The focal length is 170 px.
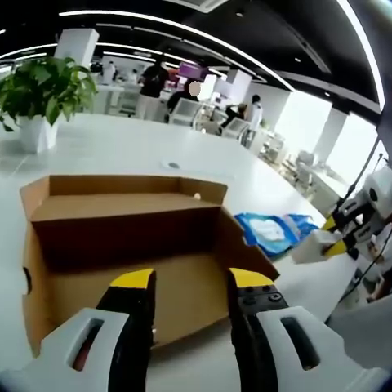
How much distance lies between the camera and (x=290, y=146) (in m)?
4.51

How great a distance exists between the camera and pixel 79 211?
191mm

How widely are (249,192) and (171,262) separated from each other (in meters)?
0.42

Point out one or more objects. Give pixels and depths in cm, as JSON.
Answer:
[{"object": "counter", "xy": [113, 148], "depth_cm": 52.4}]

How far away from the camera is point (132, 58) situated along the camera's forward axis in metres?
4.25

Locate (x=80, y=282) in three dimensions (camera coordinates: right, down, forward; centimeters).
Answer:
(-15.9, 12.1, 17.7)

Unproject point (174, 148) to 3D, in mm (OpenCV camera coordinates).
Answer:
(-86, -198, 696)

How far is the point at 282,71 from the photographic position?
12.271 ft

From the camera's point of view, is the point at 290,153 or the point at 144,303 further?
the point at 290,153

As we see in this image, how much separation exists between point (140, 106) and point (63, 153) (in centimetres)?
255.7

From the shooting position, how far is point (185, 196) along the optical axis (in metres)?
0.36

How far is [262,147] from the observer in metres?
4.08

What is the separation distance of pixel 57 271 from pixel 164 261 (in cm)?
17.4

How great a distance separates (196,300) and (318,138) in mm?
5414

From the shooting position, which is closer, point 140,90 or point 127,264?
point 127,264

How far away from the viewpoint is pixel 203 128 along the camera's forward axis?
3.65 m

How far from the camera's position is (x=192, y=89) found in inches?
99.26
